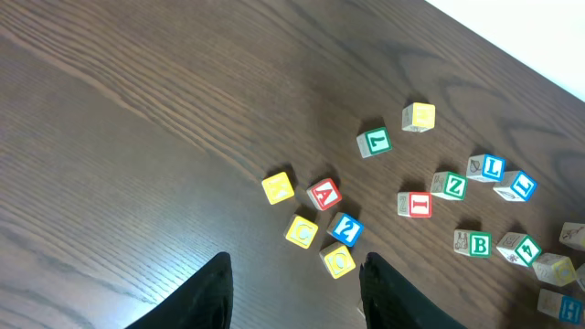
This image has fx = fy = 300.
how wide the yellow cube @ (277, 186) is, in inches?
I'd estimate 1.2 in.
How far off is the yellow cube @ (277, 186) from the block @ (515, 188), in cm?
Close to 31.1 cm.
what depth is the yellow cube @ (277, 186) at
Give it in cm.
About 35.0 cm from the camera.
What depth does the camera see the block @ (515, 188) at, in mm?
Roughly 386 mm from the viewpoint.
